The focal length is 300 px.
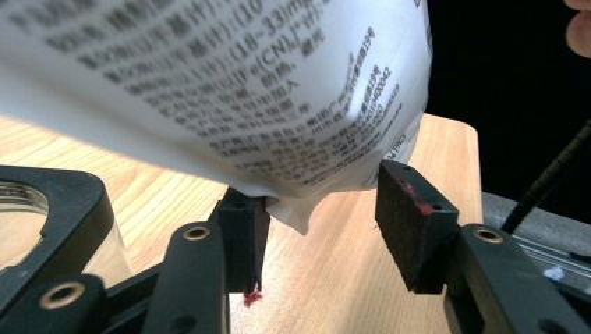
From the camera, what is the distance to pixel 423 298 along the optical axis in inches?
6.74

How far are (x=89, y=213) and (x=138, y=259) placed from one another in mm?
94

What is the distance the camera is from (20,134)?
10.90 inches

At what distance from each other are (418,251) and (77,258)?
9.9 centimetres

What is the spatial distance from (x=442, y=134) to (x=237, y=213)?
33.2cm

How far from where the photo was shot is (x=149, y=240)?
0.190m

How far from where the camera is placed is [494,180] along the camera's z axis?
938 millimetres

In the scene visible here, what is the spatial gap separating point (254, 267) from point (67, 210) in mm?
65

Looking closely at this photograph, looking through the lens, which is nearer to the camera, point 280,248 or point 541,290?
point 541,290

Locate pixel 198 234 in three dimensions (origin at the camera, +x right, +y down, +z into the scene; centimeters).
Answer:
(-2.3, 1.6, 7.2)

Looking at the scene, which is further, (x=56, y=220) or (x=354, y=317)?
(x=354, y=317)

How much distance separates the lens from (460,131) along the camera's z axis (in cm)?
35.9

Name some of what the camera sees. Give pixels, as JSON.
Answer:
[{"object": "white packet", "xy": [230, 84]}]

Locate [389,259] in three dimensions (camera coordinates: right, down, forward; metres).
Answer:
(0.060, 0.059, 0.192)

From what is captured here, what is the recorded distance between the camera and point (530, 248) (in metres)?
0.986

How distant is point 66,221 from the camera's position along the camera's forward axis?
91 millimetres

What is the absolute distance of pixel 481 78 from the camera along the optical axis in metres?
0.760

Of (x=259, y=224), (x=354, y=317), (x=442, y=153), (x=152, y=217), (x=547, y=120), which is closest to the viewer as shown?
(x=259, y=224)
